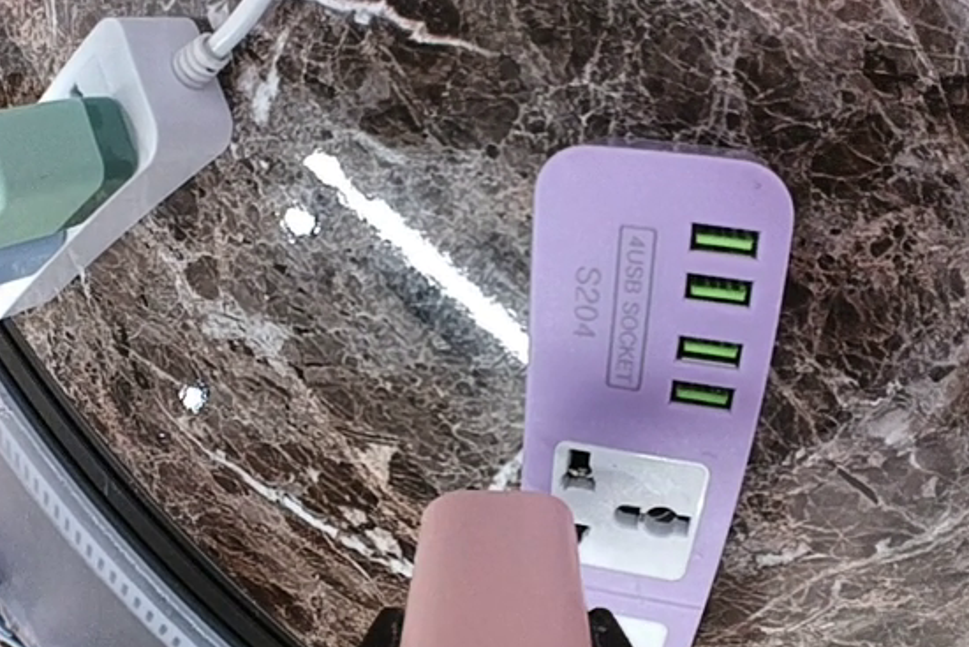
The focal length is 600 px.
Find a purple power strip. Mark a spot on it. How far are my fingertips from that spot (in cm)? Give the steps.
Where the fingertips would meet: at (496, 635), depth ~ 9.4 cm
Purple power strip: at (652, 348), depth ~ 11.4 cm
Forward = object depth - fingertip depth = 11.4 - 9.4 = 2.0 cm
Right of the fingertips ~ 3.0 cm
Down from the fingertips ~ -4.8 cm
Total distance = sqrt(forward**2 + right**2 + down**2) = sqrt(2.0**2 + 3.0**2 + (-4.8)**2) = 6.0 cm
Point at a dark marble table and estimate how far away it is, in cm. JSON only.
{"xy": [864, 117], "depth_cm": 11.1}
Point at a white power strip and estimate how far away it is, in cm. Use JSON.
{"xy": [133, 101], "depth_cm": 13.6}
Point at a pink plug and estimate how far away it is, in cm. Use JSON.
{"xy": [485, 619], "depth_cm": 7.2}
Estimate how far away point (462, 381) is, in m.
0.167
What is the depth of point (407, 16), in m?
0.137
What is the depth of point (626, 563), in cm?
13.3
